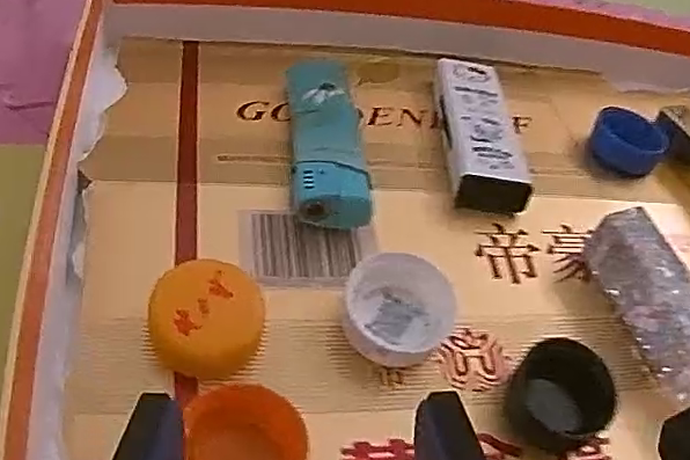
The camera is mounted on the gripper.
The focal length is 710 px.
**Question:** In the photo, is the blue cap at (630, 138) right or left of the yellow-orange cap at (205, 314)?
**Answer:** right

**Question:** Robot gripper fingers open to 20 mm: is the white cap at (399, 320) too wide to fit between them?
**Answer:** yep

**Question:** To sit in the horizontal centre of the image, should the glittery lighter at (654, 296) move right or left?
**Answer:** left

**Question:** What displacement of the teal lighter at (322, 158), in camera-frame left/right, up/down and forward/back, would make it coincide with the blue cap at (630, 138)? (Unit: millimetres)
**Answer:** 124 mm to the right, then 15 mm up, then 46 mm forward

**Question:** one word, left or right: which side of the upturned orange cap at (243, 452) is the white lighter at (478, 133) on in the picture?
**Answer:** right

**Question:** What horizontal direction, left or right, takes the white cap at (399, 320) to the upturned orange cap at (243, 452) in this picture?
**Answer:** left

**Question:** Seen from the camera, does the yellow-orange cap at (205, 314) appear farther or closer than the blue cap at (630, 138)?
**Answer:** closer

**Question:** compared to the upturned orange cap at (243, 452), is the blue cap at (630, 138) farther from or closer to the camera?
**Answer:** farther

